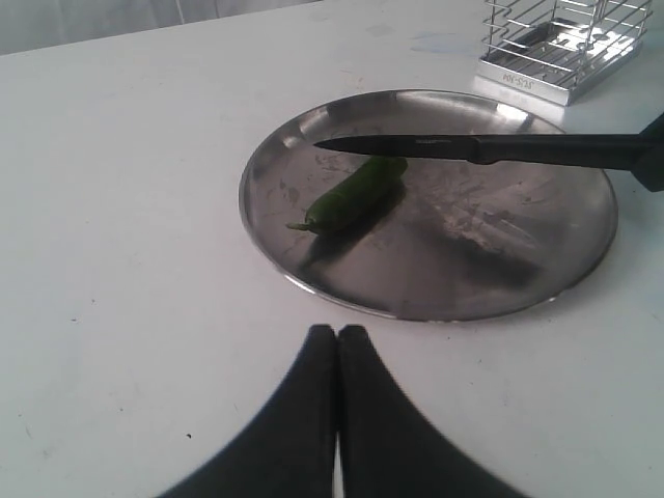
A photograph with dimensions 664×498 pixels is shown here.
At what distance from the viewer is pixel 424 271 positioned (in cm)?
31.4

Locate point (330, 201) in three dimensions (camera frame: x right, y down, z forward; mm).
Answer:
(0, -15, 328)

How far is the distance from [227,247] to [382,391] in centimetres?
26.7

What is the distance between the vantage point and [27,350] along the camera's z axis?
0.938 ft

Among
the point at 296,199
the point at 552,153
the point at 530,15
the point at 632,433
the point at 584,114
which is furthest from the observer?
the point at 530,15

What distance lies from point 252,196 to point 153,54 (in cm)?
33.3

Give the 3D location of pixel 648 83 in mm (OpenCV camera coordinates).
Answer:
(304, -135, 492)

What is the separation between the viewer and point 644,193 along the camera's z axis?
364mm

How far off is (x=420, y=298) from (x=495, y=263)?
56 millimetres

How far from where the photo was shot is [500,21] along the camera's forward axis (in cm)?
62.3

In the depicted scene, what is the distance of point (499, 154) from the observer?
291 millimetres

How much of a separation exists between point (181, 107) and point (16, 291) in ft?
0.800

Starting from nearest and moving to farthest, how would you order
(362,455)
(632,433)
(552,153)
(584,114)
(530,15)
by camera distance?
(362,455)
(632,433)
(552,153)
(584,114)
(530,15)

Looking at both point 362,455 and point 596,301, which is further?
point 596,301

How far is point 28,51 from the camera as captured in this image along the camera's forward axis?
647 mm

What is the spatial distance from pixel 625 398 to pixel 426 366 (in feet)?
0.305

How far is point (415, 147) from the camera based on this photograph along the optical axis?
310mm

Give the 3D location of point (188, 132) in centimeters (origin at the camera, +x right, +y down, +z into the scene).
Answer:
(-12.9, -8.4, 46.3)

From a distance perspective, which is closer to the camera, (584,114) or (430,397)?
(430,397)

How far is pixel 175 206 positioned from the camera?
37.9 centimetres

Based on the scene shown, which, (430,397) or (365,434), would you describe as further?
(430,397)

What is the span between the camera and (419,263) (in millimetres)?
320

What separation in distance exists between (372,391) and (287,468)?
0.082 ft
